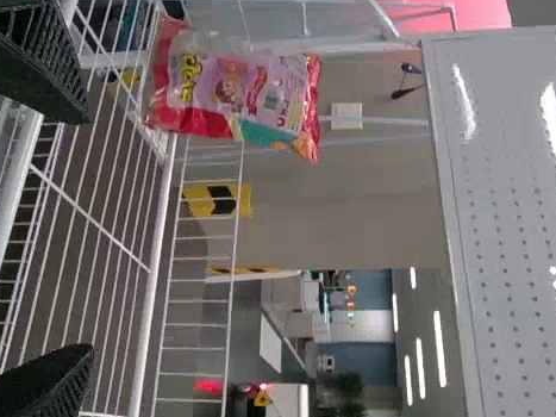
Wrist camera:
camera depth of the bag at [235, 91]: 57 centimetres
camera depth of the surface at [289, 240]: 206 centimetres
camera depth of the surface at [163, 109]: 56 centimetres
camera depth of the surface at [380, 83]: 192 centimetres
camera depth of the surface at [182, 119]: 57 centimetres
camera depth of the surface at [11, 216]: 32 centimetres
